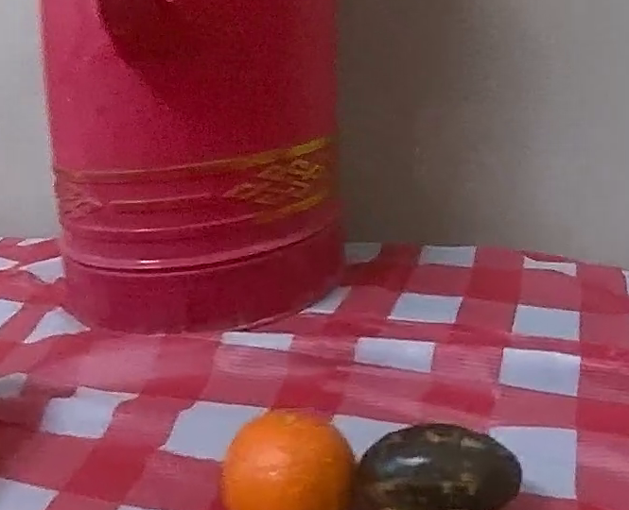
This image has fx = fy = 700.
> Distance from camera to the point at (418, 144) minus distance to the point at (463, 467): what is it?
24.5 centimetres
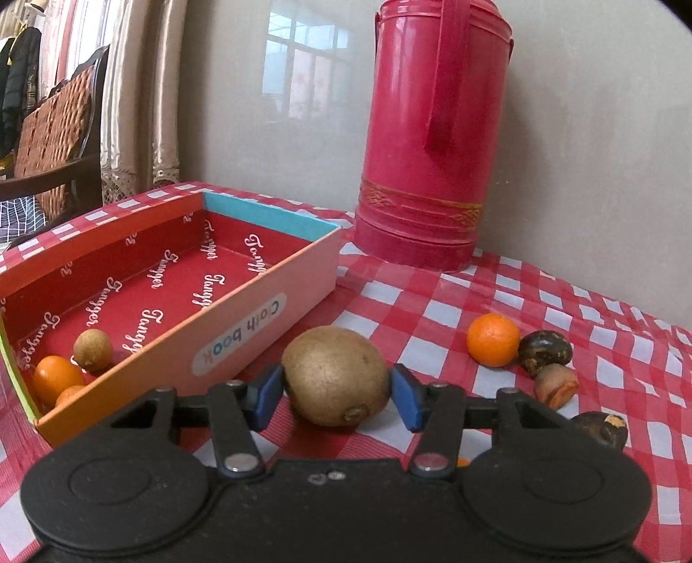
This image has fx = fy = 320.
> Distance from camera to the point at (185, 260) minus distance to the point at (267, 298): what is it?
11.2 centimetres
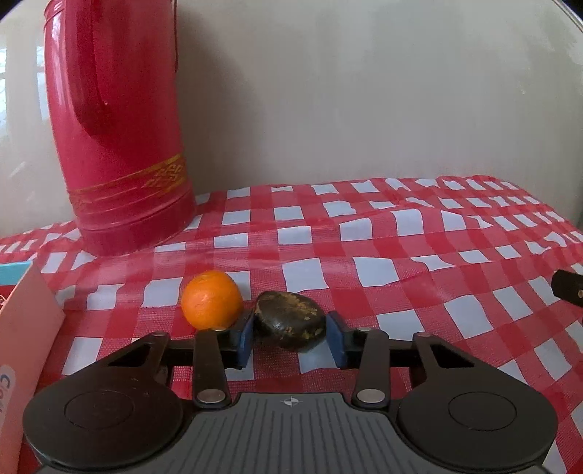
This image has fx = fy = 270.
> Distance from camera to the point at (218, 135) minus distance to the point at (186, 391): what is it?
21.0 centimetres
